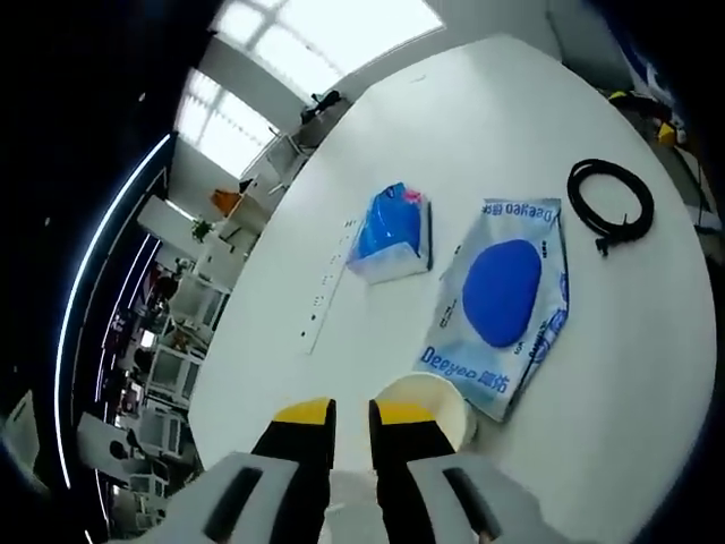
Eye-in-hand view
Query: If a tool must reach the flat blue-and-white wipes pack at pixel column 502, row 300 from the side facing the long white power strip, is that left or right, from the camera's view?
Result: left
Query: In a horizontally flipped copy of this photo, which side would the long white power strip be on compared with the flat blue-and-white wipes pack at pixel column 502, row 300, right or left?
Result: right
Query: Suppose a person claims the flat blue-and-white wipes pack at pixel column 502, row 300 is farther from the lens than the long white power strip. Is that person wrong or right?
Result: wrong
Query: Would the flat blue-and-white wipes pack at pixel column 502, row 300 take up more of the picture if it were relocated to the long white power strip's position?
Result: no
